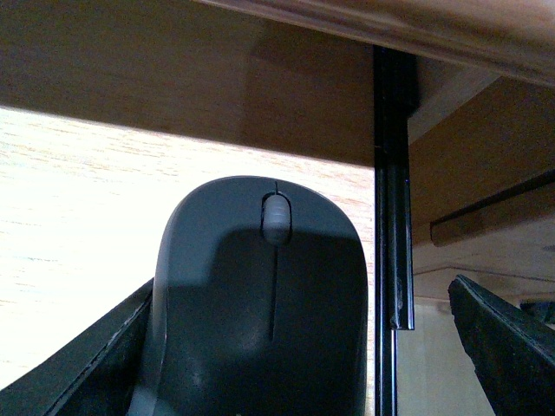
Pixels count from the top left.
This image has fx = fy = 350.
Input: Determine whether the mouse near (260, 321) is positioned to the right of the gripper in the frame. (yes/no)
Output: no
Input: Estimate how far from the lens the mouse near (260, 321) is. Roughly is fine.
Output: about 3 inches
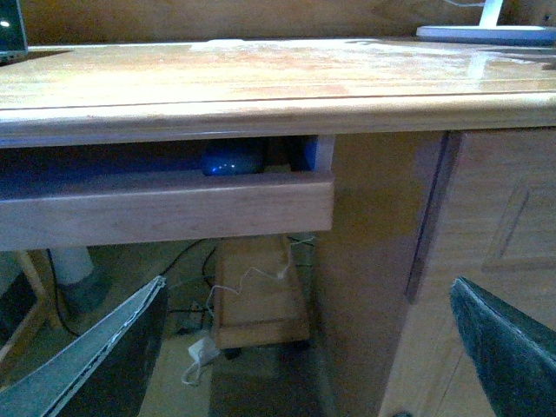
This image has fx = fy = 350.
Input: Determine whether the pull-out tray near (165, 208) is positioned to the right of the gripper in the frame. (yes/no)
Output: no
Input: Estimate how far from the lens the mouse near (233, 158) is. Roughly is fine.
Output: about 11 inches
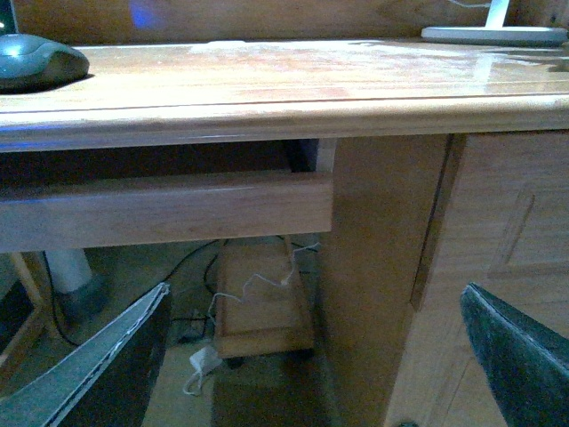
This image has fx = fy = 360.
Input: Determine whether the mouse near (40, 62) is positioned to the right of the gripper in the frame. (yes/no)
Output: no
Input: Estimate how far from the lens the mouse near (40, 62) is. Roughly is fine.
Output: about 11 inches
